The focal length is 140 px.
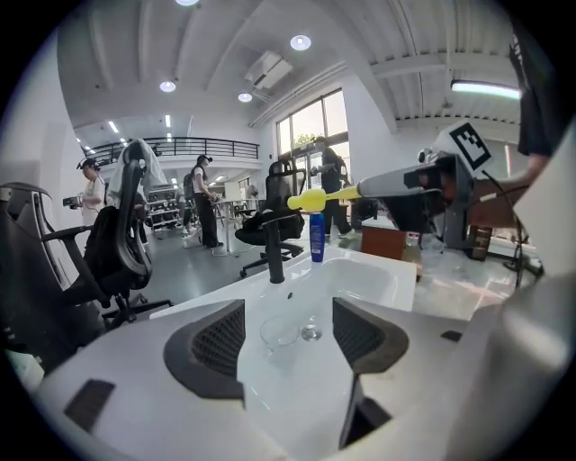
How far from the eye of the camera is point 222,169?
5.277 meters

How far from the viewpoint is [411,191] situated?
0.124m

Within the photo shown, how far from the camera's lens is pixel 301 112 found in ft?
13.261

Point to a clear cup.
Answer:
[279,331]

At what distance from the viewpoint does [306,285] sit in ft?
1.320

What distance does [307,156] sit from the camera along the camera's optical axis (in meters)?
4.387

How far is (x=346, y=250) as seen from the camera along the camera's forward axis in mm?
575

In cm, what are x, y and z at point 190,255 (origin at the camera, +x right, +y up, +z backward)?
(-162.0, -40.1, -188.8)

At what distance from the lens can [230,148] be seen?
198.41 inches

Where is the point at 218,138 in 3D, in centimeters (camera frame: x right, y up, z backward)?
(-297.6, 384.2, -456.9)

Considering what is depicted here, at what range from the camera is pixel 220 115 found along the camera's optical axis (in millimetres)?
4159

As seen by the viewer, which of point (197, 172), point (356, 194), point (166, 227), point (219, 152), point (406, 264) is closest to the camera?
point (356, 194)

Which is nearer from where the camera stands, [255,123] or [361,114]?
[361,114]

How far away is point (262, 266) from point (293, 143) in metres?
4.955

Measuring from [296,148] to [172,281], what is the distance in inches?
207.30

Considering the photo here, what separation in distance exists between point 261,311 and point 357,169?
12.682 feet

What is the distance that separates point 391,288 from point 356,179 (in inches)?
142.45

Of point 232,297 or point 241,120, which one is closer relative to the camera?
point 232,297
